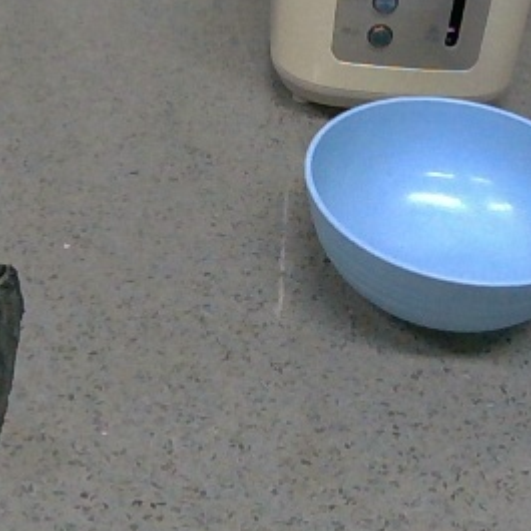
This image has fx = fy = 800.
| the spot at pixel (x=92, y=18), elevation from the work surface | 0.0 cm |
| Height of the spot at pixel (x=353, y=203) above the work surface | 2.3 cm |
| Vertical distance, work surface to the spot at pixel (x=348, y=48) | 5.6 cm |
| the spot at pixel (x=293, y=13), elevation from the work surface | 7.0 cm |
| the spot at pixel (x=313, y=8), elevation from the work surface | 7.8 cm |
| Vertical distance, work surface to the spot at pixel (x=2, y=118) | 0.0 cm |
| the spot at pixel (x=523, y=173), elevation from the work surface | 3.2 cm |
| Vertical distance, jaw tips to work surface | 18.7 cm |
